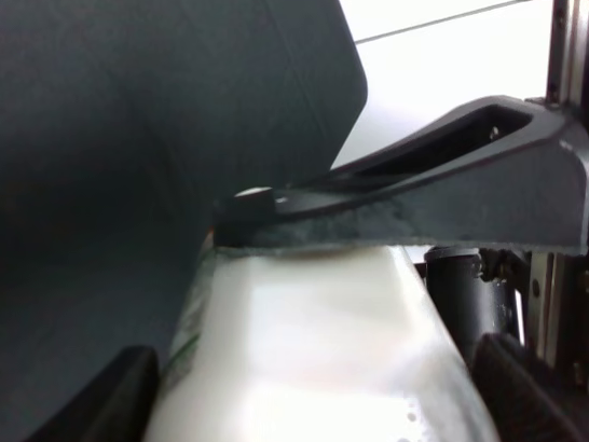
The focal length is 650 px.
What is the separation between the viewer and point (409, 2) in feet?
2.264

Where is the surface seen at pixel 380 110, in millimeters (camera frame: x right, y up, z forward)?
(98, 127, 753)

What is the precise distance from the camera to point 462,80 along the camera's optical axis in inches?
27.49

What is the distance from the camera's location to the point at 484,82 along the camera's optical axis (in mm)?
689

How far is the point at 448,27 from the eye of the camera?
68.3 centimetres

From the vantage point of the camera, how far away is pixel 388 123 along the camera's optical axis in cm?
75.5

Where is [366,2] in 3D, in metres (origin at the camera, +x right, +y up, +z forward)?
(0.078, 0.236, 0.716)

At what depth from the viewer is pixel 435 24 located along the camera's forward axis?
0.688 metres

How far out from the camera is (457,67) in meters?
0.695

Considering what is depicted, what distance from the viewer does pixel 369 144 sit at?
0.773 meters

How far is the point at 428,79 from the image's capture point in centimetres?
71.6

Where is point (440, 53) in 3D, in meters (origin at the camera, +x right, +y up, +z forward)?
(0.154, 0.177, 0.699)
